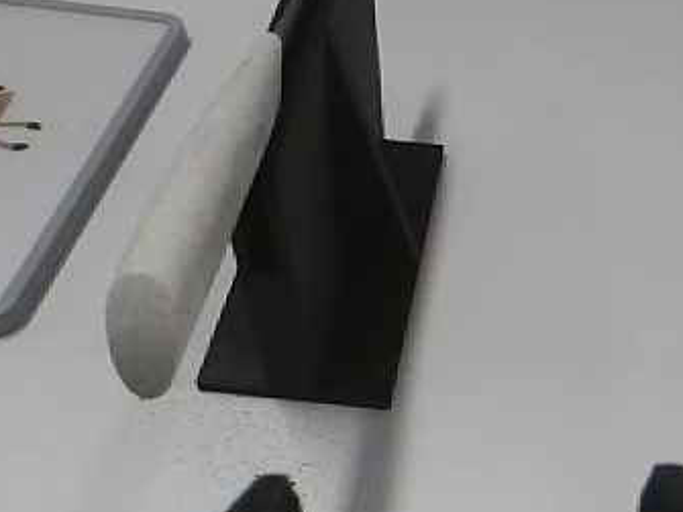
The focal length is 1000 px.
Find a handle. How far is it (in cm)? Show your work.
Pixel: (180, 245)
Endpoints: (157, 194), (233, 226)
Apparent size = √((233 - 157)² + (226 - 194)²) = 82 px
Physical size ≈ 2.1 cm
Depth = focal length · physical size / apparent size = 1000 · 2.1 / 82 = 25.6 cm
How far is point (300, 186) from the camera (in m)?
0.34
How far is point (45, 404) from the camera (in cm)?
40.1
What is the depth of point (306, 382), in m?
0.40
